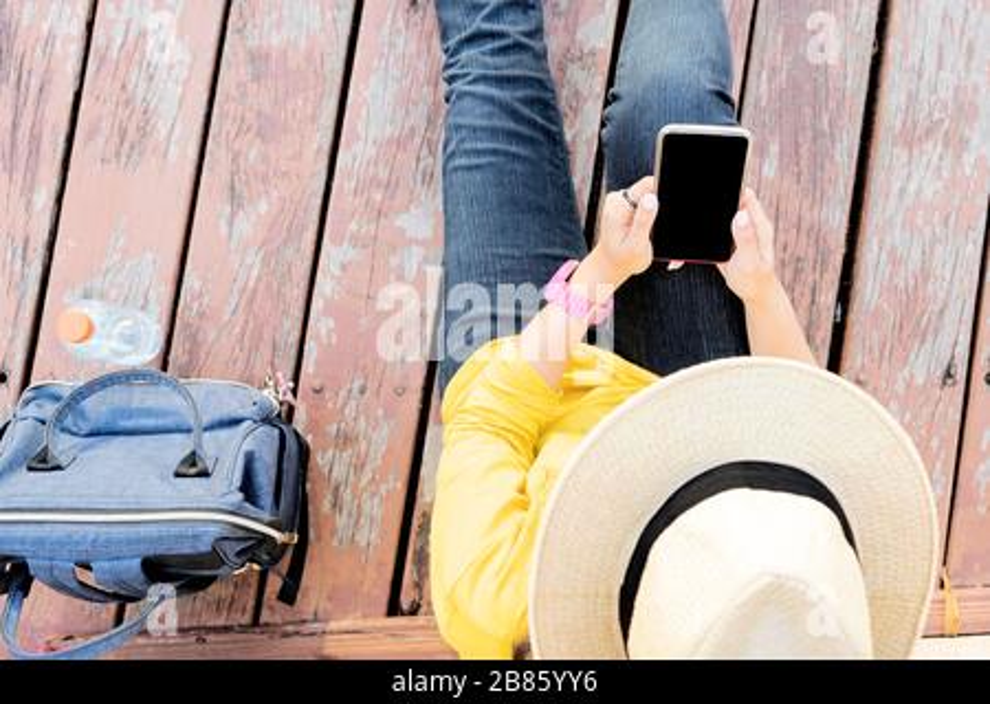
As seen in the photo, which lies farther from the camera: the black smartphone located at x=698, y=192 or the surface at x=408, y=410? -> the surface at x=408, y=410
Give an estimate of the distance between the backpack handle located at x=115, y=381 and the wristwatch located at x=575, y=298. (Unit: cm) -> about 51.7cm
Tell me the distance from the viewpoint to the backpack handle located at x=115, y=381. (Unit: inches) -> about 65.6in
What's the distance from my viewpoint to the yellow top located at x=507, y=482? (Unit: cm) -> about 154.2cm
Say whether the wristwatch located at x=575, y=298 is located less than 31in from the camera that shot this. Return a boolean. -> false
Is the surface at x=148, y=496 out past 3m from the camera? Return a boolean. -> false
